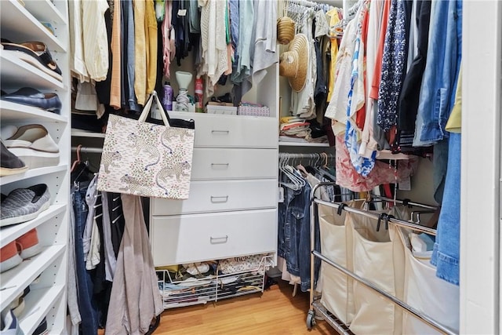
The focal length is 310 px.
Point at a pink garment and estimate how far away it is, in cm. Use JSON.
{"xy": [375, 173], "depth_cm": 146.8}
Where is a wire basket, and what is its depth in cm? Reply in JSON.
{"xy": [211, 285], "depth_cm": 181.6}
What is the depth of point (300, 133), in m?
2.031
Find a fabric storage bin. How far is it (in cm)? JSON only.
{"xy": [340, 256], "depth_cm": 145.8}
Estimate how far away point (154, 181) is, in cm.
146.5
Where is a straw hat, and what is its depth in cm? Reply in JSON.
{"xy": [296, 62], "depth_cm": 190.8}
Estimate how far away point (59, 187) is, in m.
1.249
